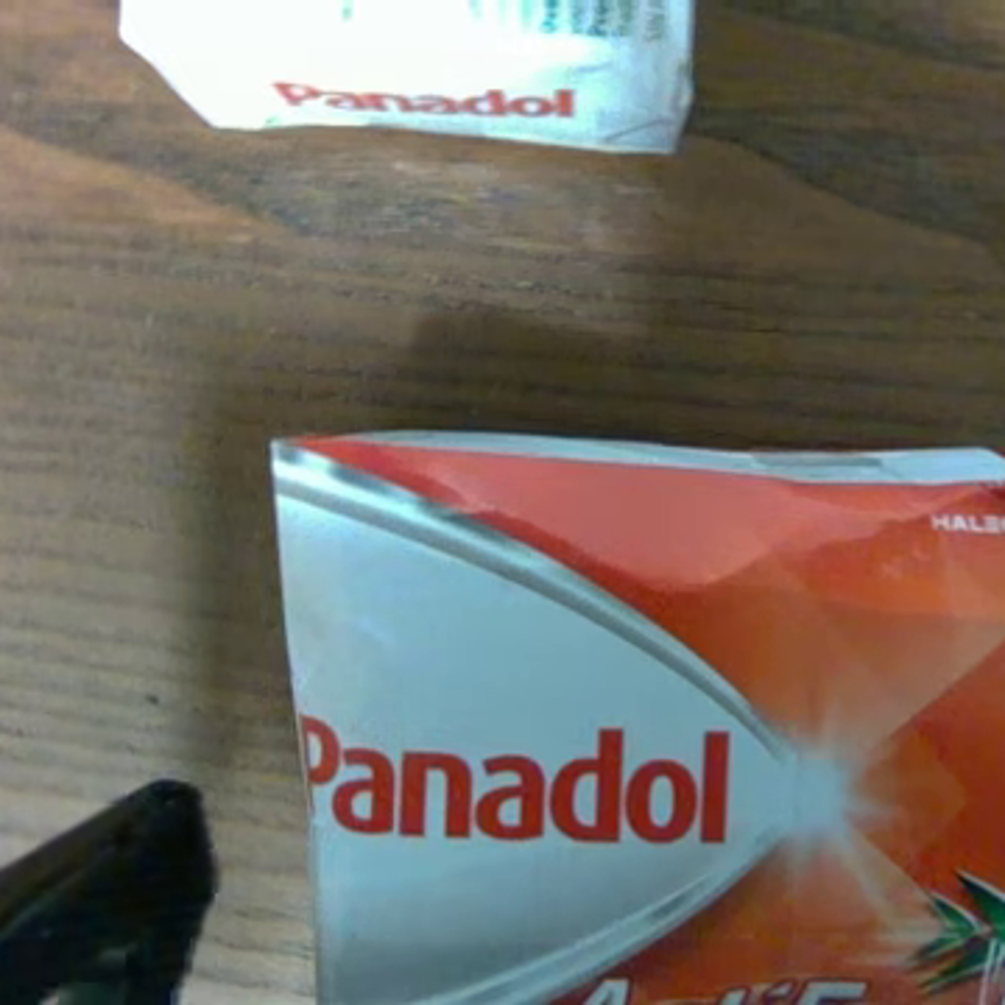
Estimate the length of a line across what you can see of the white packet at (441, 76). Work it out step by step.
Real size ≈ 4.9 cm
Endpoints: (163, 76), (693, 76)
Size in the image = 693 − 163 = 530 px
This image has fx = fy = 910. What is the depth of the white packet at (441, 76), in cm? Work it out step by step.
Depth = focal length × real size ÷ size in the image = 910 × 4.9 ÷ 530 = 8.4 cm
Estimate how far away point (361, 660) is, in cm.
7.2
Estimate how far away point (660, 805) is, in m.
0.071
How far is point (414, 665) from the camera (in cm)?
7.2
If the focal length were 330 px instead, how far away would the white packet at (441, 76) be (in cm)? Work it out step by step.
Depth = focal length × real size ÷ size in the image = 330 × 4.9 ÷ 530 = 3.1 cm
